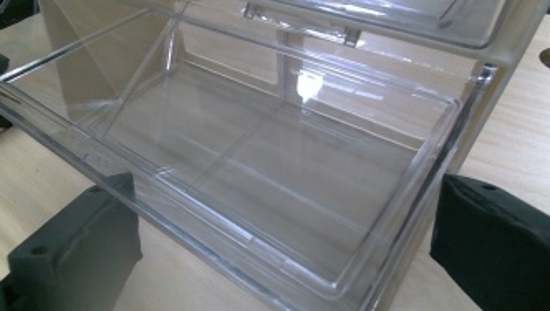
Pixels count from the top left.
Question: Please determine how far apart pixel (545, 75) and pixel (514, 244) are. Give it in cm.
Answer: I'd say 31.3 centimeters.

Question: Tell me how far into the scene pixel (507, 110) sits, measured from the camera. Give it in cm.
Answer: It's about 28.8 centimeters away.

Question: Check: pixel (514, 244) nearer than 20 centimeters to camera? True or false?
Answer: True

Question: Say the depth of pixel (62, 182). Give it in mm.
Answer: That's 253 millimeters.

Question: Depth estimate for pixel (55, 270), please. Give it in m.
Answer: The depth is 0.059 meters.

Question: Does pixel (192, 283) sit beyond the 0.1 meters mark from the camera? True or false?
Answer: True

